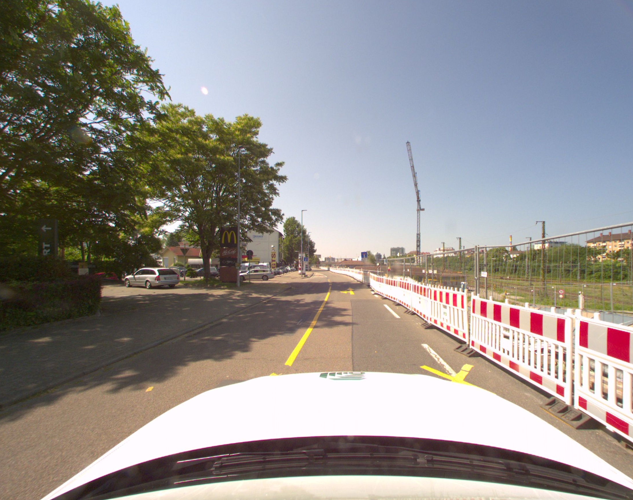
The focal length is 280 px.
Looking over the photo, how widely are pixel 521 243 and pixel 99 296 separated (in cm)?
1103

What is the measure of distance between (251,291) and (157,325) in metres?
9.95

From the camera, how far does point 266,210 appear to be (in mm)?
23098

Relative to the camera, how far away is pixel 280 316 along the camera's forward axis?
9.15m

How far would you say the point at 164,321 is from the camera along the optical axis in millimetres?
8250

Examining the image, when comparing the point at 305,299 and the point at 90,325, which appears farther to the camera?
the point at 305,299

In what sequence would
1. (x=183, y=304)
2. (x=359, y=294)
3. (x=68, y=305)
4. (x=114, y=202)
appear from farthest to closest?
(x=359, y=294)
(x=183, y=304)
(x=114, y=202)
(x=68, y=305)

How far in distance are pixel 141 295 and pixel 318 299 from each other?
30.8 ft

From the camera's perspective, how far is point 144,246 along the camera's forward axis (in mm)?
28437

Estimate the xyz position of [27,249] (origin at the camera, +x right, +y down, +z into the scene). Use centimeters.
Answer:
(-1221, 3, 1297)

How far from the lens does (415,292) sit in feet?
28.0

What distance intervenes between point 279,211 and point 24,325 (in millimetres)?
20211

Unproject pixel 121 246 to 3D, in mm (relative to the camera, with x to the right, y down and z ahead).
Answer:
(-15745, -234, 24179)

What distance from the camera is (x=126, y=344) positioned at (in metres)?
5.98

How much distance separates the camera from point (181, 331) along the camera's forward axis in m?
7.11

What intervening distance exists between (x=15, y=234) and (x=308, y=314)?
10.8 metres

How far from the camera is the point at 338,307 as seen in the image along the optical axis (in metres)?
10.8

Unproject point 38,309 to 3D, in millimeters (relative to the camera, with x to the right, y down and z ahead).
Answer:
(-6661, 1439, 7248)

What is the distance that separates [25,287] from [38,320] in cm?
82

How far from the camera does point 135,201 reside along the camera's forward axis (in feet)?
36.8

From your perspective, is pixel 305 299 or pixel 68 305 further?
pixel 305 299

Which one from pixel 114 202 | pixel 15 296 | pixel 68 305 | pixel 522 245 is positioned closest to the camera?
pixel 522 245

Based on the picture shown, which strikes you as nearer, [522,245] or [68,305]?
[522,245]
